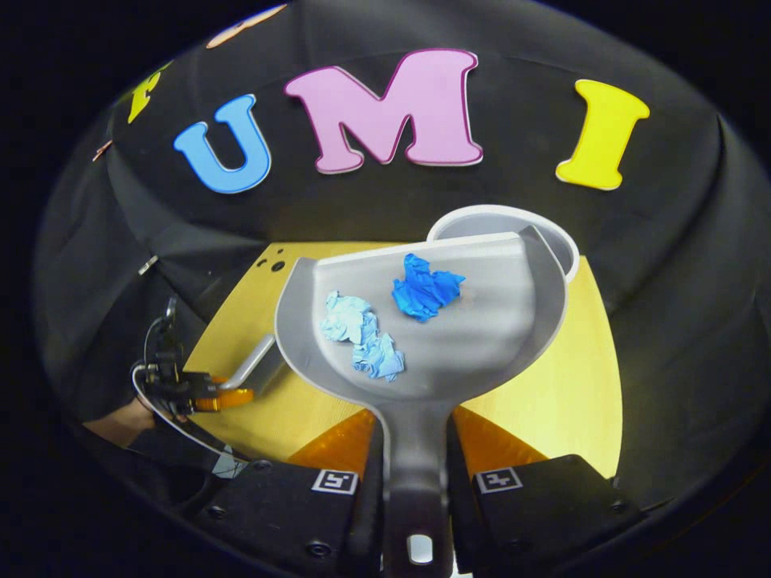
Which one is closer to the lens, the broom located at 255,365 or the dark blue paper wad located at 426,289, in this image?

the dark blue paper wad

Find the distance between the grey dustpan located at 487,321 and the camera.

17.1 centimetres

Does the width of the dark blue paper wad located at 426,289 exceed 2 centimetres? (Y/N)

Y

